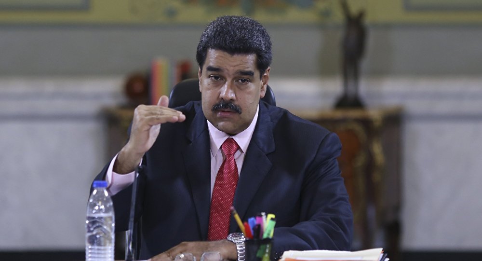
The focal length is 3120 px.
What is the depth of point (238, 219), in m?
6.478
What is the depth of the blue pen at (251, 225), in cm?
644.8
